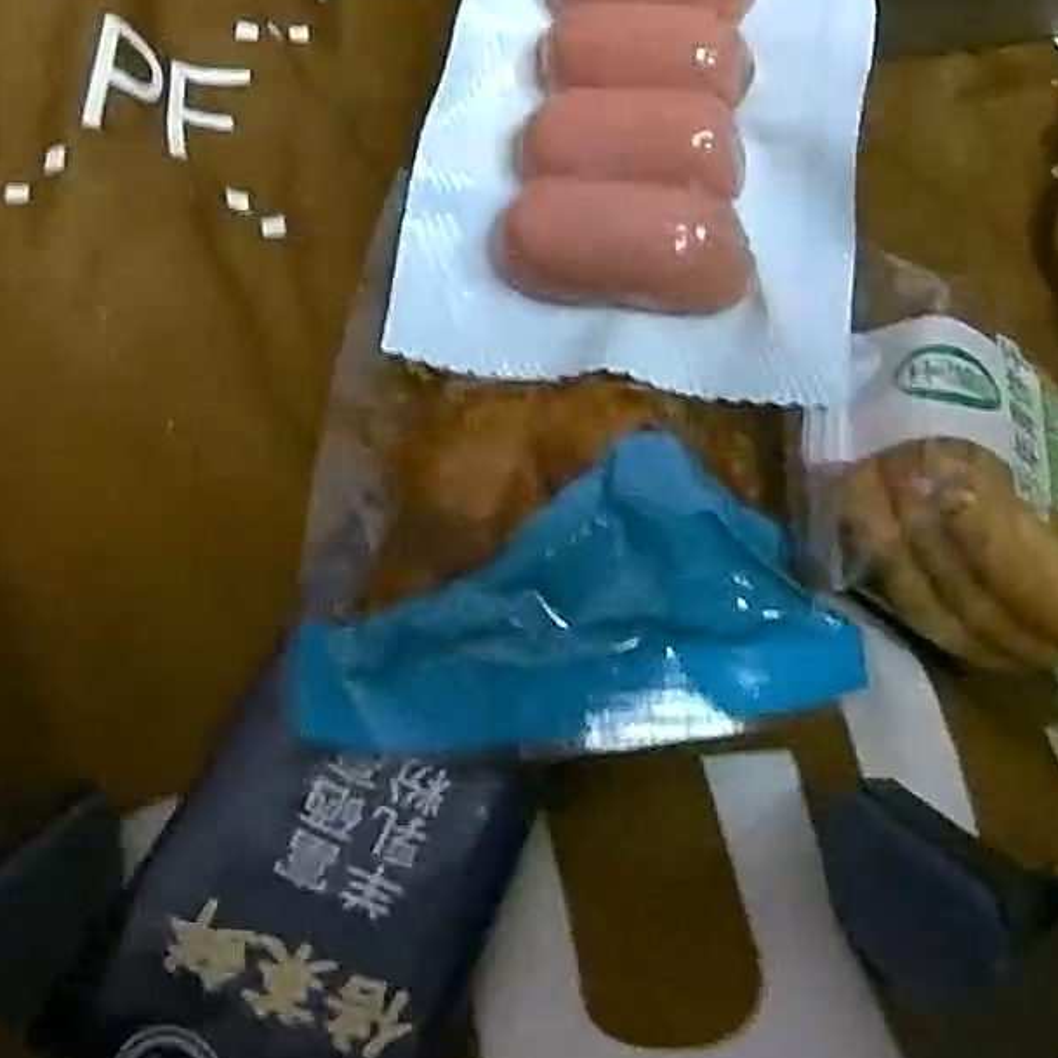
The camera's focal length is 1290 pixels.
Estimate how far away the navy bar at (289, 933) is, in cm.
14.2
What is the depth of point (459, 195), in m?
0.18
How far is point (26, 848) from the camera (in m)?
0.11
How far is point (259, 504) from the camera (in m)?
0.18
